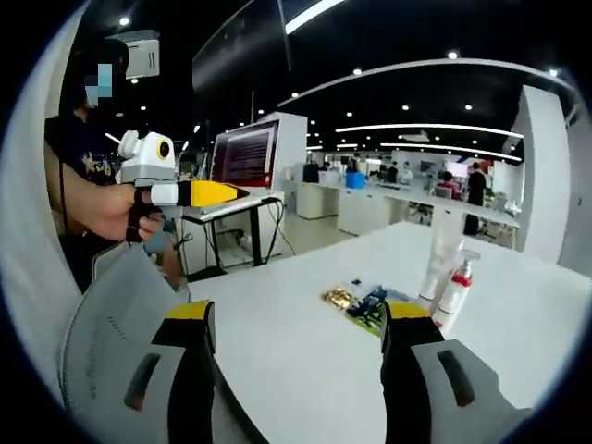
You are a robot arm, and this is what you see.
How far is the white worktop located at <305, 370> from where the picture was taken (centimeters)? About 22.0 centimeters.
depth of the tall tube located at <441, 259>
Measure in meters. About 0.254 meters.
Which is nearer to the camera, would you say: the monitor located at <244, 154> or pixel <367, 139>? The monitor located at <244, 154>.
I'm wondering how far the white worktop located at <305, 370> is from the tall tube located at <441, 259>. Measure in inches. About 10.8 inches.
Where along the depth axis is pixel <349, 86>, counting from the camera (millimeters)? About 3147 millimeters.
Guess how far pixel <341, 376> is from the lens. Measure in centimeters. About 20.6 centimeters.
